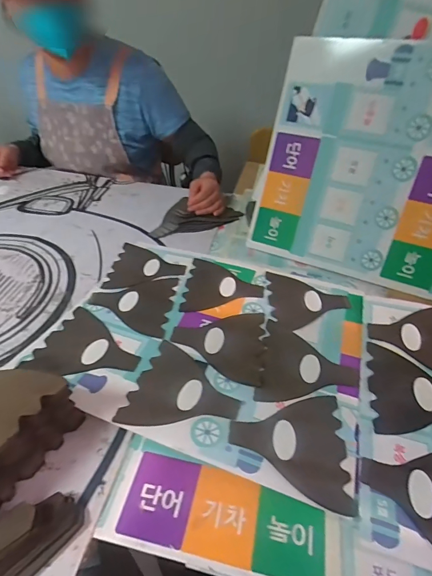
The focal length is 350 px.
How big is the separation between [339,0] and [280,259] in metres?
0.467

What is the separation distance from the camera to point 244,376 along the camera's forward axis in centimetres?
51.5

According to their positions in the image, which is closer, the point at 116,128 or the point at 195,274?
the point at 195,274

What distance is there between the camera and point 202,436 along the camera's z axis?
1.453 ft

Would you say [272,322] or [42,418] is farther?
[272,322]

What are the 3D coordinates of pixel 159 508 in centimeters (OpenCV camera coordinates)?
(-6.2, 24.2, 38.8)

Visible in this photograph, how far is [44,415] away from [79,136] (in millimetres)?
830

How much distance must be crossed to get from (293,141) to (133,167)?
22.37 inches

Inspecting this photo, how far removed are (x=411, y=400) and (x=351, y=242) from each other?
1.014 feet

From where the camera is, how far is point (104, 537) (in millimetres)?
368

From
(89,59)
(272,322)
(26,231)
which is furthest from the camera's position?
(89,59)

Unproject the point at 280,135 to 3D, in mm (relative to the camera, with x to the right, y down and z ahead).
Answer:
(128, -302, 698)

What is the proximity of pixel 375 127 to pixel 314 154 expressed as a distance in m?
0.111

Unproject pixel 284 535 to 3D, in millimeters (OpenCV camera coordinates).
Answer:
(72, 262, 374)

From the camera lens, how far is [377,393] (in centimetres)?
51.5

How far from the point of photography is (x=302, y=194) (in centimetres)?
69.4

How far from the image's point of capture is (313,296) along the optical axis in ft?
2.117

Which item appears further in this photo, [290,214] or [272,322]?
[290,214]

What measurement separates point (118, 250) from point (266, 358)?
39.8cm

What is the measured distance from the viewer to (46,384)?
0.387 meters

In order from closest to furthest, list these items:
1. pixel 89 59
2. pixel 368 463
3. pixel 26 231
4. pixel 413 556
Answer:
1. pixel 413 556
2. pixel 368 463
3. pixel 26 231
4. pixel 89 59

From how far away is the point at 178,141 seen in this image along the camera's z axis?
41.93 inches

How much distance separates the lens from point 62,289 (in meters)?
0.649
